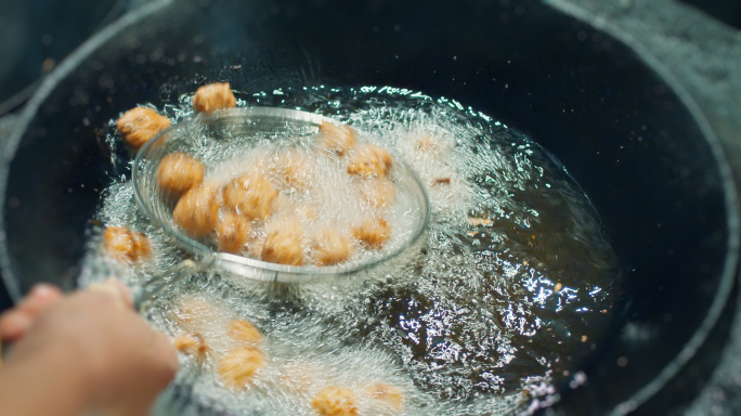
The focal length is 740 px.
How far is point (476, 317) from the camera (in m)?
0.424
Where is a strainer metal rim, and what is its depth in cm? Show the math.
Location: (258, 264)
Opposite edges: (132, 176), (410, 247)
Apparent span = sqrt((410 - 132)^2 + (247 - 176)^2) = 287 px
Physical span: about 16.2 cm
Depth = focal length * physical span / apparent span = 740 * 16.2 / 287 = 41.8 cm
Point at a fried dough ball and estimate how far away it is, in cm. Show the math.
Location: (250, 196)
Opposite edges: (224, 190), (274, 200)
Apparent span = sqrt((274 - 224)^2 + (200 - 190)^2) = 51 px
Physical span: about 3.1 cm
Depth = focal length * physical span / apparent span = 740 * 3.1 / 51 = 45.0 cm
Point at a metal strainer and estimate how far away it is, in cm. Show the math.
Location: (246, 135)
Opposite edges: (138, 155), (424, 229)
Apparent span = sqrt((424 - 138)^2 + (229 - 155)^2) = 295 px
Physical span: about 18.9 cm
Depth = focal length * physical span / apparent span = 740 * 18.9 / 295 = 47.4 cm
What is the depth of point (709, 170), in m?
0.351
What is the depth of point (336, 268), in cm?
42.8
